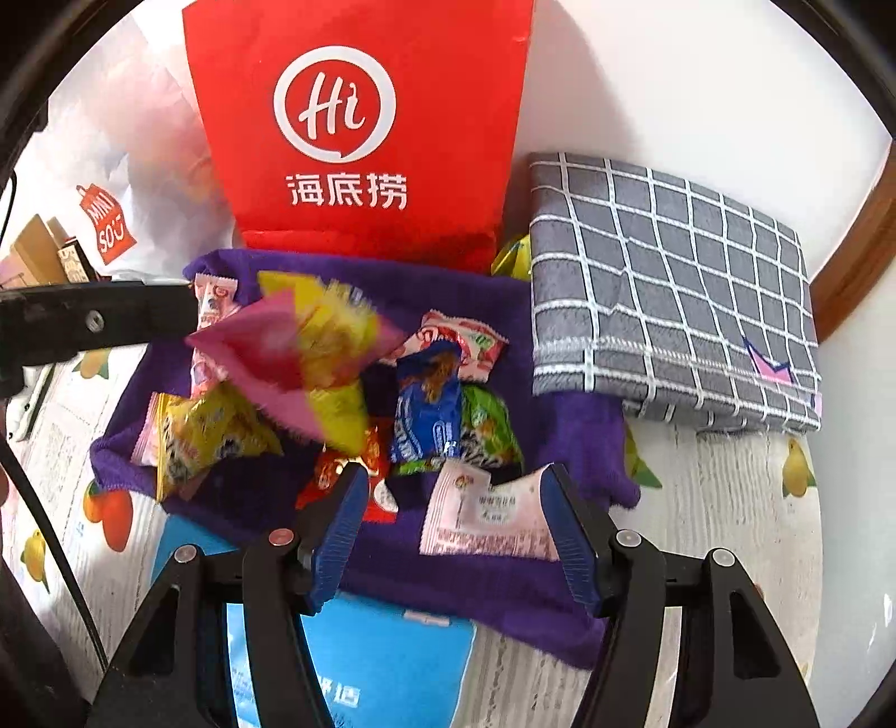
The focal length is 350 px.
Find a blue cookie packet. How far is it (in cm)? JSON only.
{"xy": [427, 413], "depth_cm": 16.9}
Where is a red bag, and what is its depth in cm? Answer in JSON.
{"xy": [362, 125], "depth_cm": 16.0}
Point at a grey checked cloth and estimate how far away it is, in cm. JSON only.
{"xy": [670, 294], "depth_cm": 21.7}
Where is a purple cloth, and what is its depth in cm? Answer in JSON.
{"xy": [521, 597], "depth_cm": 14.6}
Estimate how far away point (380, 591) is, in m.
0.135
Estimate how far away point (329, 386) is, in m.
0.162
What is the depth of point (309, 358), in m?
0.151
